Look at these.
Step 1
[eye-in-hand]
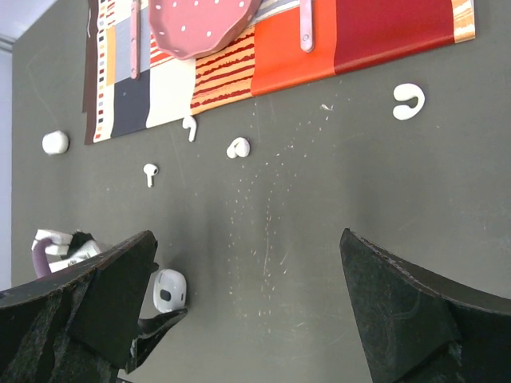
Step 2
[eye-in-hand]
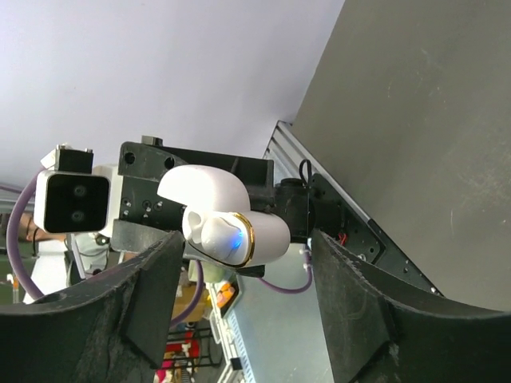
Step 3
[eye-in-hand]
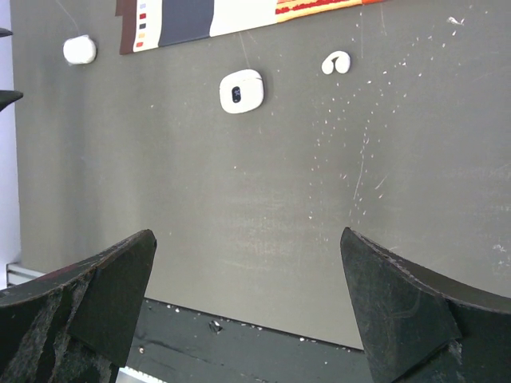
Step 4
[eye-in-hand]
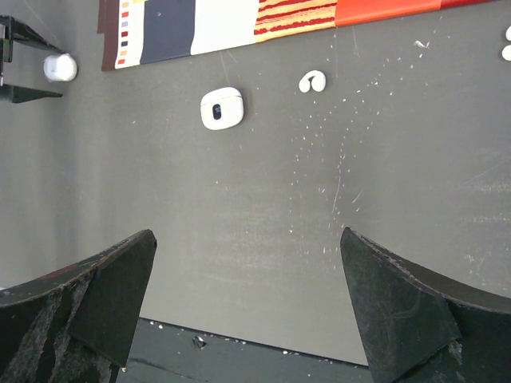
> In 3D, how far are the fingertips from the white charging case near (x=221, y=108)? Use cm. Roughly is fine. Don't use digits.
twenty-four centimetres
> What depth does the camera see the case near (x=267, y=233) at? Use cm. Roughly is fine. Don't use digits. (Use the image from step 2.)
twelve centimetres
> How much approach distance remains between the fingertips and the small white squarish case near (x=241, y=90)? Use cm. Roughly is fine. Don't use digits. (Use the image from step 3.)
twenty-three centimetres
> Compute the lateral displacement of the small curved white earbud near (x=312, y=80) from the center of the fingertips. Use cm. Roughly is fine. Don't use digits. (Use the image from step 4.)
right six centimetres
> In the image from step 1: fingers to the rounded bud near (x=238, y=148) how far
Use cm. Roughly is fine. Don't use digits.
twenty centimetres
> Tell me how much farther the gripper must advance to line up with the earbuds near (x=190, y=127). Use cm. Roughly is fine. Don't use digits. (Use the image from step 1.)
twenty-four centimetres
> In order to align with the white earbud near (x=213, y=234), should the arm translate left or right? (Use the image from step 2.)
left
